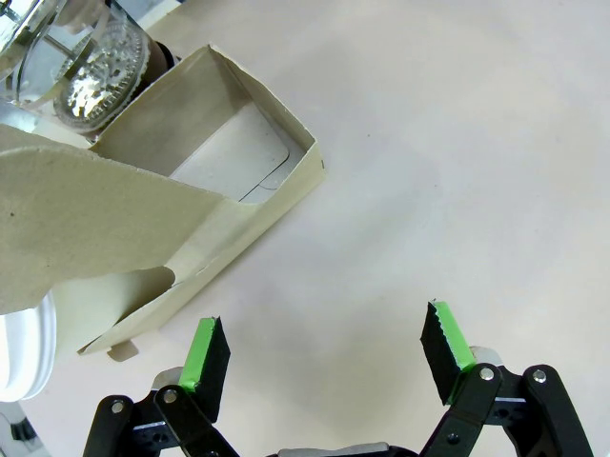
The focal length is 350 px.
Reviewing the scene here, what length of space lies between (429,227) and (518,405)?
16.3cm

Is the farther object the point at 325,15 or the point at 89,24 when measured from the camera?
the point at 325,15

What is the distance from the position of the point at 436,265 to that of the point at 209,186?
0.576ft

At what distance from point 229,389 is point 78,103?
22.6cm

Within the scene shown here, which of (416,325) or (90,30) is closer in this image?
(90,30)

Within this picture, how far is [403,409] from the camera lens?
0.737ft

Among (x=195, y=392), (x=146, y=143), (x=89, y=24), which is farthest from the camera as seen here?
(x=146, y=143)

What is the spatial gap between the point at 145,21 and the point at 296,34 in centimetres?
16.4

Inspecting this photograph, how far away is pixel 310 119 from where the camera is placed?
9.69 inches

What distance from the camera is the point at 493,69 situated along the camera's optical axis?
0.229m

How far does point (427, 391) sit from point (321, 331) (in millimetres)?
91

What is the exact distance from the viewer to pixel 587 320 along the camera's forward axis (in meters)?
0.208

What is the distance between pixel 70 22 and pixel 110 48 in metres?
0.032

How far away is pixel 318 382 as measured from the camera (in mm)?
234

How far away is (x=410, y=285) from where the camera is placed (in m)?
0.230

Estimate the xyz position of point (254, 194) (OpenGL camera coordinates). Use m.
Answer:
(-0.037, 0.028, -0.248)

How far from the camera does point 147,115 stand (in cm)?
18.2

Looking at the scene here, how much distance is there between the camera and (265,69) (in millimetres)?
253

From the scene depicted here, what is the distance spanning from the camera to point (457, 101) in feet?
0.762

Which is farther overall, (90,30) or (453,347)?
(90,30)

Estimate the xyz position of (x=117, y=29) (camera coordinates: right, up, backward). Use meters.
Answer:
(-0.111, 0.121, -0.158)

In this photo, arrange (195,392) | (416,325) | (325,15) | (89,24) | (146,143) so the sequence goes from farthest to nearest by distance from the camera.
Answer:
(325,15) → (416,325) → (146,143) → (89,24) → (195,392)

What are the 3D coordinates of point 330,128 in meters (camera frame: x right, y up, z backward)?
(0.019, 0.077, -0.244)
